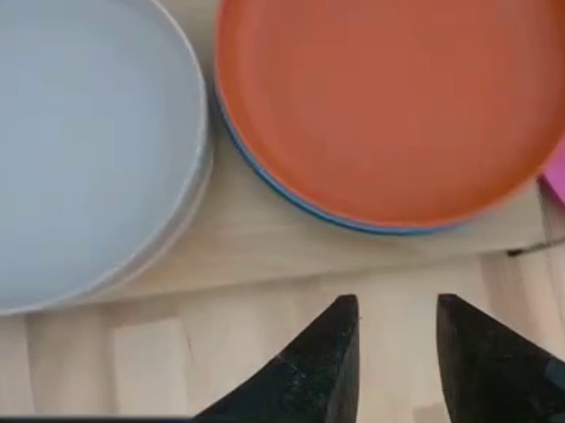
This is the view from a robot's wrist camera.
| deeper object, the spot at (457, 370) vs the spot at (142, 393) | the spot at (142, 393) |
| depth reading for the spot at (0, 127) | 305 millimetres |
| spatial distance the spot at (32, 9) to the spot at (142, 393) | 231 millimetres |
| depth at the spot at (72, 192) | 296 millimetres |
